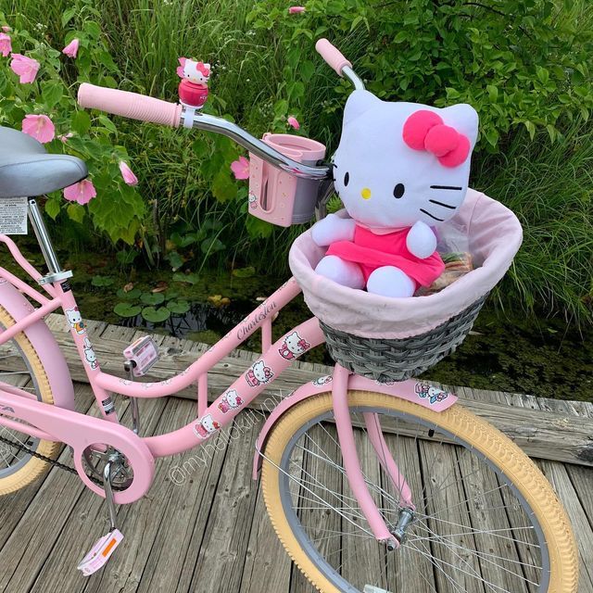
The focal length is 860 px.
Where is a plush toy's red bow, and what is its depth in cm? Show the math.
Pixel: (435, 138)
Endpoints: (406, 119), (466, 157)
Span in the image = √((466 - 406)² + (157 - 119)²) = 71 px
Physical span ≈ 9.1 cm
Depth = focal length × physical span / span in the image = 860 × 9.1 / 71 = 110.2 cm
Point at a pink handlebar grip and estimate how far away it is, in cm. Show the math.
Pixel: (129, 105)
Endpoints: (78, 93), (181, 116)
Span in the image = √((181 - 78)² + (116 - 93)²) = 106 px
Physical span ≈ 14.4 cm
Depth = focal length × physical span / span in the image = 860 × 14.4 / 106 = 116.8 cm
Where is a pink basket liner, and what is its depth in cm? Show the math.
Pixel: (417, 309)
Endpoints: (313, 311), (521, 241)
Span in the image = √((521 - 313)² + (311 - 241)²) = 219 px
Physical span ≈ 28.9 cm
Depth = focal length × physical span / span in the image = 860 × 28.9 / 219 = 113.5 cm
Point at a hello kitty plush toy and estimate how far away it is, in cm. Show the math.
Pixel: (395, 192)
Endpoints: (361, 288), (422, 105)
Span in the image = √((422 - 361)² + (288 - 105)²) = 193 px
Physical span ≈ 26.2 cm
Depth = focal length × physical span / span in the image = 860 × 26.2 / 193 = 116.7 cm
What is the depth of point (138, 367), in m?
1.576
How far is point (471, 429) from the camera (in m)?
1.300
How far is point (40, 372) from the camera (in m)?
1.596
